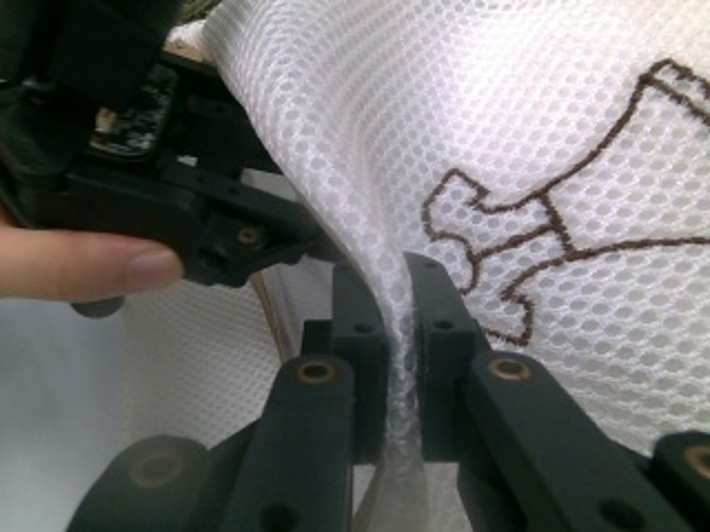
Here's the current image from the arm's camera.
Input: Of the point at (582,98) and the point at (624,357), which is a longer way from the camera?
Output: point at (582,98)
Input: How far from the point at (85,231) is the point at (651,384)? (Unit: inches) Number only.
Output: 5.6
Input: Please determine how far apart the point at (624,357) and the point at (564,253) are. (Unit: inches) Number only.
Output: 1.1
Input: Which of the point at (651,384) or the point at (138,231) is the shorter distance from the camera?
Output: point at (651,384)
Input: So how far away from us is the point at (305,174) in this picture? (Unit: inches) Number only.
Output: 3.7
